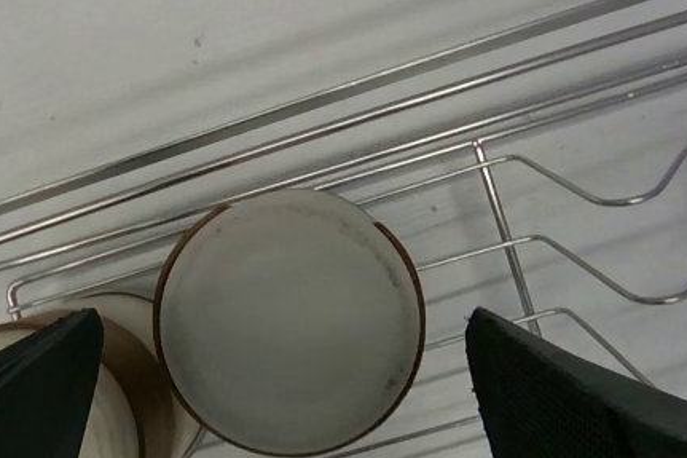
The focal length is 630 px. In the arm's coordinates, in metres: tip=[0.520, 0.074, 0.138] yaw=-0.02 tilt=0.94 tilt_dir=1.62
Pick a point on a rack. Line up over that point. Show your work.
Rack: at (571, 144)
Spot straight below the gripper: (281, 312)
Error right in the image: about 0.111 m
Error up in the image: about 0.064 m
Image right, in the arm's axes = (cos(yaw), sin(yaw)) = (cos(-0.02), sin(-0.02)) = (1.000, -0.020)
Image up, in the arm's axes = (-sin(yaw), cos(yaw)) = (0.020, 1.000)
Move = error right * image right + error up * image up = 0.111 * (1.000, -0.020) + 0.064 * (0.020, 1.000) = (0.112, 0.062) m
New position = tip + move = (0.520, 0.074) + (0.112, 0.062) = (0.632, 0.136) m
Distance to move = sqrt(0.112^2 + 0.062^2) = 0.128 m
Lined up already (within 0.02 m)? 0.128 >= 0.02, so no
